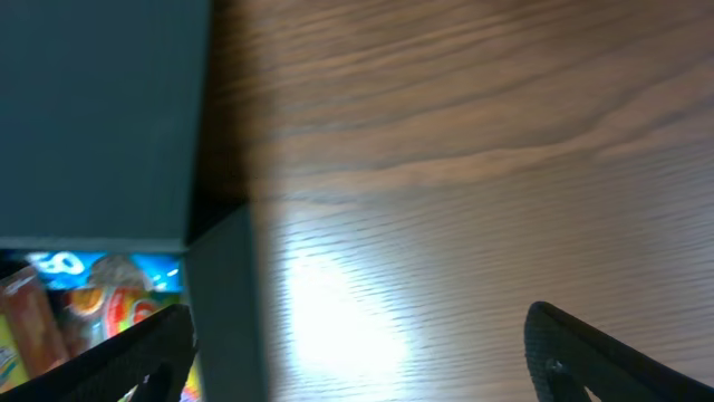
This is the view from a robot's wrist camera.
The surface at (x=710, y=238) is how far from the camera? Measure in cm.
21.5 cm
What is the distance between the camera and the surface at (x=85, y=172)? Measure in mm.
158 mm
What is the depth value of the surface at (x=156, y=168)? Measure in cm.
15.8 cm
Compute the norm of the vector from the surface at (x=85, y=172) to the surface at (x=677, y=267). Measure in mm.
329 mm
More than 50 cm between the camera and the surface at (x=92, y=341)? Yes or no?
no
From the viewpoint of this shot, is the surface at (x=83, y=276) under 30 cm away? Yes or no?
yes
